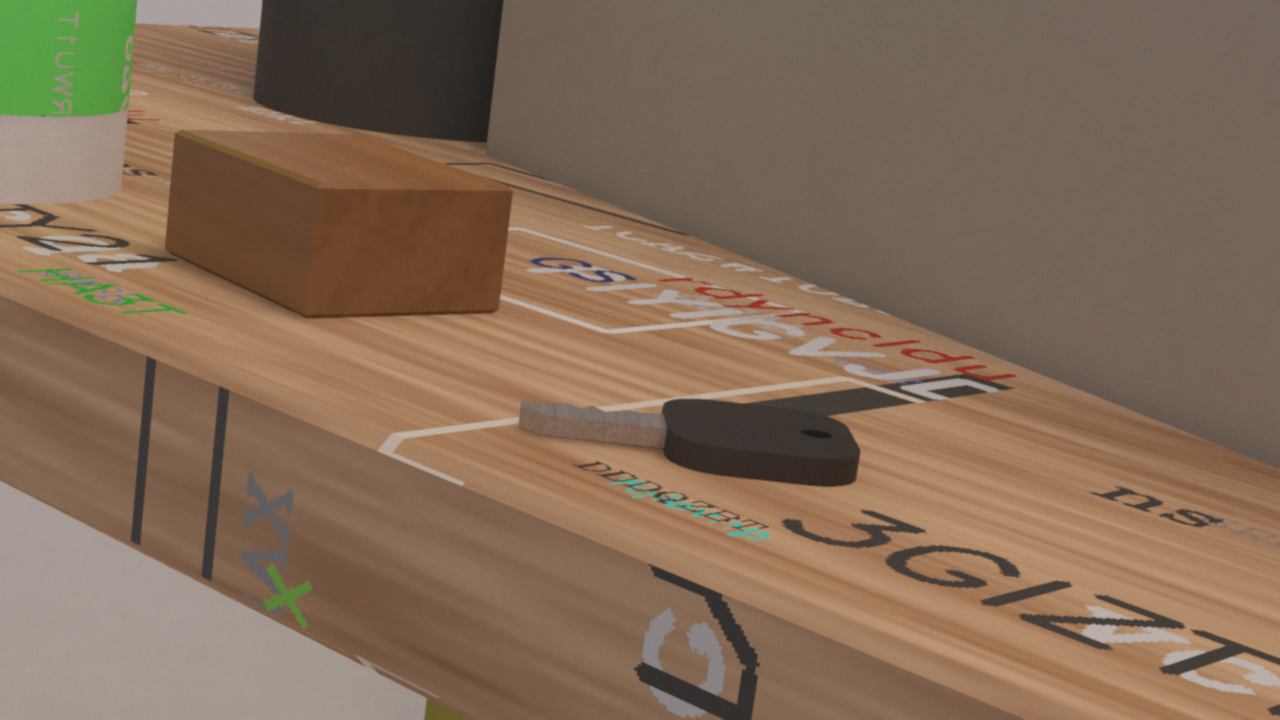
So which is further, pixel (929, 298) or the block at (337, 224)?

pixel (929, 298)

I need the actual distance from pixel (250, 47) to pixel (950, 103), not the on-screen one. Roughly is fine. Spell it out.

thirty-four centimetres

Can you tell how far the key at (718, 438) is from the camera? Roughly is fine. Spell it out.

twenty-eight centimetres

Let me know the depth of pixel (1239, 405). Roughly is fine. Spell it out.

thirty-three centimetres

